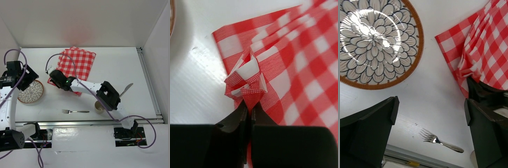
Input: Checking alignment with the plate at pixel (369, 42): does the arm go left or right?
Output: left
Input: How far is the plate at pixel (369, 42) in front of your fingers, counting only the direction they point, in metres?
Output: 0.168
